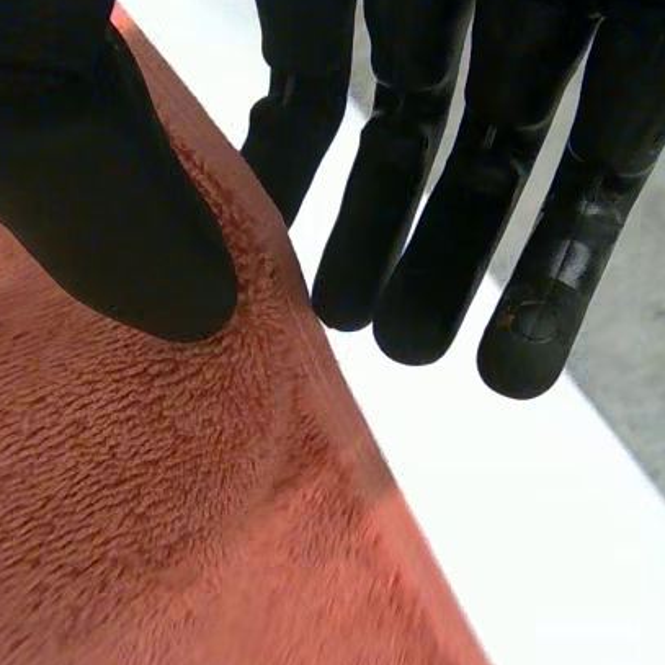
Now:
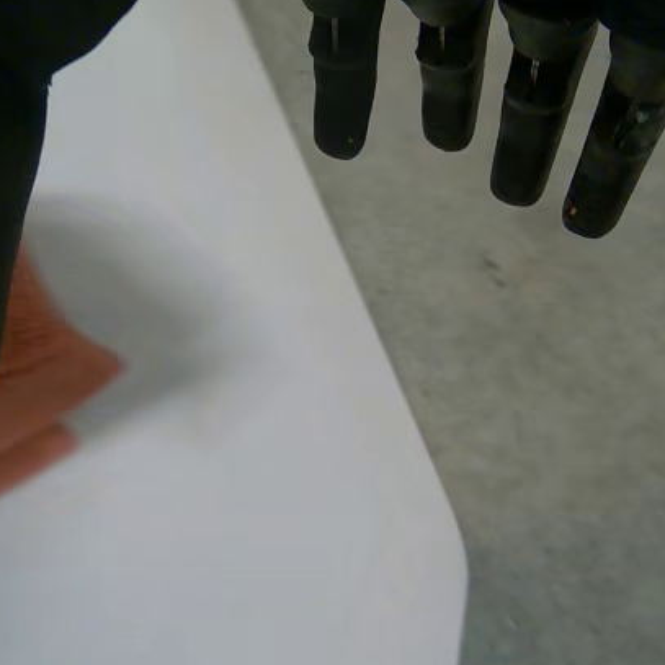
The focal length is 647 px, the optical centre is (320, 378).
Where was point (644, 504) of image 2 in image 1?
out of view
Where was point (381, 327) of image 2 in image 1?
[580, 381]
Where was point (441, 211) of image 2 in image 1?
[609, 279]
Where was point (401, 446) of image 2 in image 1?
[619, 480]
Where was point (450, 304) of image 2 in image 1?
[636, 351]
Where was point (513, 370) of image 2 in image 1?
out of view
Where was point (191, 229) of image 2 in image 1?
[426, 375]
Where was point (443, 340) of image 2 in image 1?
[638, 382]
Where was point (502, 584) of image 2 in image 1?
out of view
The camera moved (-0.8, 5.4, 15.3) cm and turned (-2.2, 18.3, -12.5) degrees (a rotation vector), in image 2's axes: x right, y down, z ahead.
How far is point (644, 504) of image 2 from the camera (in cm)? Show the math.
In image 1: out of view, so can't triangulate
Depth by eye ≈ 53.6 cm
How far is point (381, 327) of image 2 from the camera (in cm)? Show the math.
In image 1: (580, 381)
Lens distortion: small
With the camera's turn undone = (580, 381) rotated by (2.2, -18.3, 12.5) degrees = (358, 387)
Disparity in y = 387 − 327 = 60 px
Pixels from centre = 387 − 378 = 9 px
Depth = (focal length × move down − pixels from centre × move ahead) / disparity = (647 × 5.4 − 9 × 15.3) / 60 = (3493.8 − 137.7) / 60 = 3356.1 / 60 = 55.9 cm
